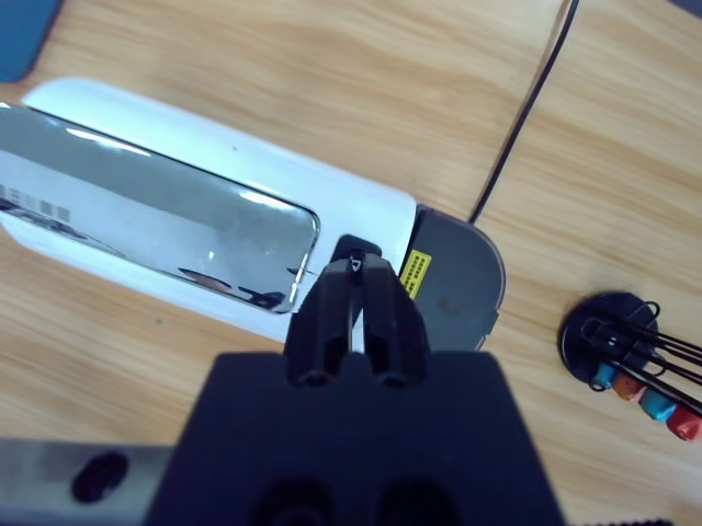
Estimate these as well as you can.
**What is the direct line distance between pixel (101, 432) and pixel (432, 330) (cm)? Round it. Tell me briefly.**
Pixel (432, 330) lies at a distance from pixel (101, 432) of about 45 cm.

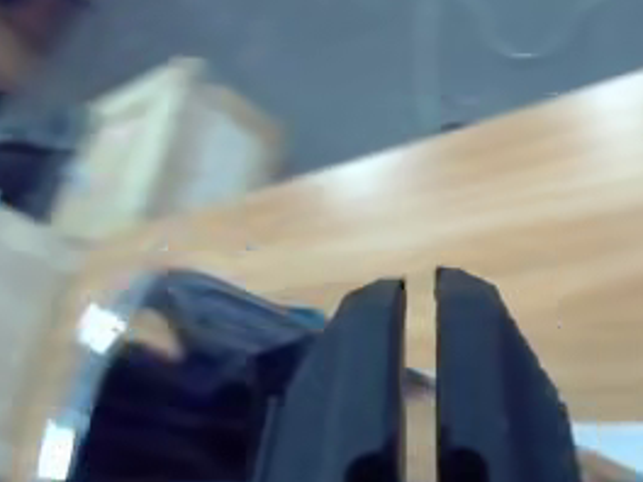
**What is the direct line distance between pixel (35, 407) and pixel (580, 251) (cm)? Round it. Tell me briefly.**
Pixel (580, 251) lies at a distance from pixel (35, 407) of about 72 cm.

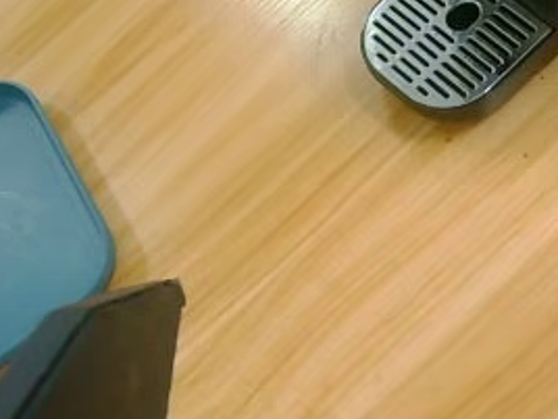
**What is the direct line distance between pixel (290, 395) and pixel (386, 92) (cm)? Round it. Tell me briefly.**
Pixel (386, 92) lies at a distance from pixel (290, 395) of about 17 cm.

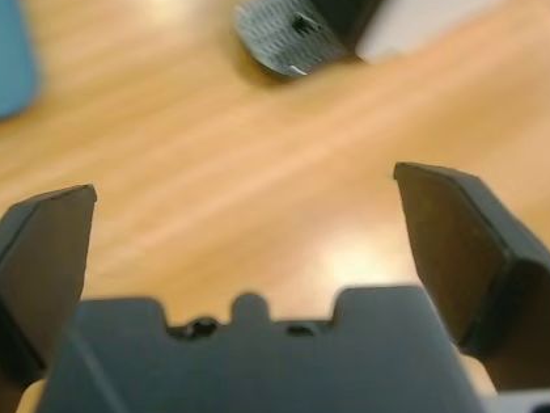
**What is the direct line distance between pixel (206, 12) and pixel (58, 163) (cm)? Round it. Tell me briefly.**
Pixel (58, 163) lies at a distance from pixel (206, 12) of about 19 cm.

